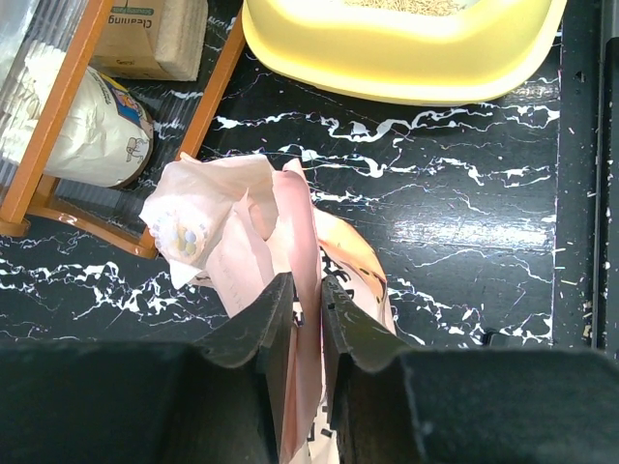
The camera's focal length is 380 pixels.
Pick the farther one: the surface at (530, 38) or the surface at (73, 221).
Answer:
The surface at (73, 221)
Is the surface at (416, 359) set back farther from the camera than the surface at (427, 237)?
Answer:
No
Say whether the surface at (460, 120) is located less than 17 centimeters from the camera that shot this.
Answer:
No
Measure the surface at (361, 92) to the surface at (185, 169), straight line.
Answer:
18.3 centimeters
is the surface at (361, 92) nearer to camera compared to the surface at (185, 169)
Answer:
No
